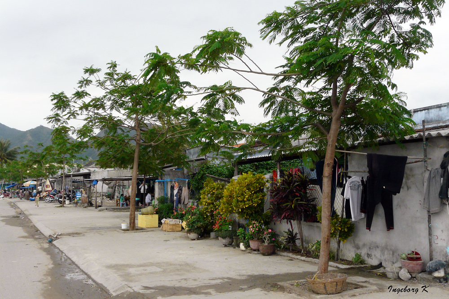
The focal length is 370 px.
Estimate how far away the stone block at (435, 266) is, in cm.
654.7
